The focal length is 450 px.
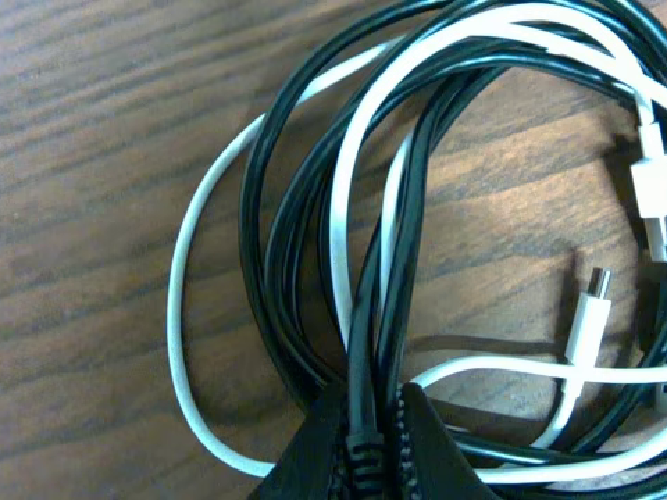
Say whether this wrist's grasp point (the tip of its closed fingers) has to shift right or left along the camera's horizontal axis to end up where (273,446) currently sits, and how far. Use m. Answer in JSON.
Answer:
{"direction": "left", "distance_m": 0.022}

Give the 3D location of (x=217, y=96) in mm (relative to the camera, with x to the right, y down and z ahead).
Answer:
(-30, -40, 120)

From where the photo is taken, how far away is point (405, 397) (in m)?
0.085

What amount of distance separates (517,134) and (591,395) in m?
0.070

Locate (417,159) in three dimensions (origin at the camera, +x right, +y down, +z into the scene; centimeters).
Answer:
(1.9, -2.1, 10.1)

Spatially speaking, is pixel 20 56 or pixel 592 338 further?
pixel 20 56

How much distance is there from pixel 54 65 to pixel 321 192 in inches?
3.07

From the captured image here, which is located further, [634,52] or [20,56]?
[20,56]

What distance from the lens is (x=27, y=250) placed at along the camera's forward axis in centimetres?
11.5

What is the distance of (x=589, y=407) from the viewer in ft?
0.349

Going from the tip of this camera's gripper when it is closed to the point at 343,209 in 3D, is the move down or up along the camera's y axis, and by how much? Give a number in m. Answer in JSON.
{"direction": "up", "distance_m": 0.042}

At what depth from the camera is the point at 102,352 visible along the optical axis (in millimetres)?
111

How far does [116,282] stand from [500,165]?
101 millimetres

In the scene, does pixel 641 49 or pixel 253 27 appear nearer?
pixel 641 49

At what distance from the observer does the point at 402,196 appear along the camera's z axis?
0.330 feet

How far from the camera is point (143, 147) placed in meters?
0.118

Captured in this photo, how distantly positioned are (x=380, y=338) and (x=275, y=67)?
0.250ft

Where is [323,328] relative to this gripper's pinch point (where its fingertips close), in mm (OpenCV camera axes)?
(-10, -15, 15)

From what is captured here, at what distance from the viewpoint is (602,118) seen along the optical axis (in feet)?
0.384

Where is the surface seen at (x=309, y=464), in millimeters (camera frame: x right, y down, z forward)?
(-3, 30, 64)

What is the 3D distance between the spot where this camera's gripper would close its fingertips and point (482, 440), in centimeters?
2.8

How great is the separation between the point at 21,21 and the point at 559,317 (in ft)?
0.518

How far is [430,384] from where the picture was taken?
106 mm

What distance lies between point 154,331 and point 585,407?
0.351ft

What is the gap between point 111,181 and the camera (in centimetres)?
11.7
